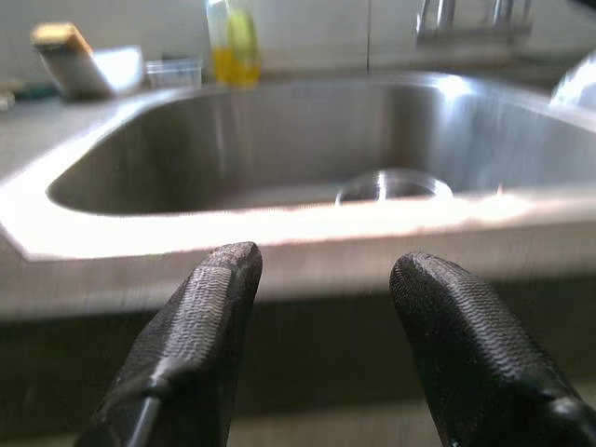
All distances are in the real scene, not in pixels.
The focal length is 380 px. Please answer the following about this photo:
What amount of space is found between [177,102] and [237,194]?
0.561 feet

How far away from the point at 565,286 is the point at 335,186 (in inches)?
20.19

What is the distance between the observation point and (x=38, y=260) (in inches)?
6.48

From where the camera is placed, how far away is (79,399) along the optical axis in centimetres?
16.0

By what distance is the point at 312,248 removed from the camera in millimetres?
160

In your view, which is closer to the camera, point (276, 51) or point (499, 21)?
point (499, 21)

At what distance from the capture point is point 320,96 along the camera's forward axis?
0.595 metres

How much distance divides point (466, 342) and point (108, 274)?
136 mm

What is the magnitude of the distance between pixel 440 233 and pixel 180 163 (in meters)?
0.440

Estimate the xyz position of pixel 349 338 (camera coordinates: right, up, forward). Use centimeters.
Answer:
(1.8, -4.3, 14.7)

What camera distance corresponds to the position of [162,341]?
6.0cm

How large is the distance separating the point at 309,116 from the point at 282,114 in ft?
0.141

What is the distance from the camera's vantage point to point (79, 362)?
0.147 m

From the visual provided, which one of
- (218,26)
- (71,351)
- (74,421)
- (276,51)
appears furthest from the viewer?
(276,51)

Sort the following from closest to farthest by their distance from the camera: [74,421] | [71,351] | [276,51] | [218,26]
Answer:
[71,351] → [74,421] → [218,26] → [276,51]

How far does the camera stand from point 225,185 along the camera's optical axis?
613 mm

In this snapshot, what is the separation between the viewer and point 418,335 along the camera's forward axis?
0.283ft

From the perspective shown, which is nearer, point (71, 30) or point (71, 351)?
point (71, 351)

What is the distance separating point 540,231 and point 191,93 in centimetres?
49.7

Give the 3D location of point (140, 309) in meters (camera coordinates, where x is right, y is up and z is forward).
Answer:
(-0.057, -0.030, 0.135)

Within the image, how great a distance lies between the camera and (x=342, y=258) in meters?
0.153

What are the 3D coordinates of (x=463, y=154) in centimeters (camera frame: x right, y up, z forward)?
(21.8, 9.7, 51.7)

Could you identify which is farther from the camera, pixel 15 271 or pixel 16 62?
pixel 16 62
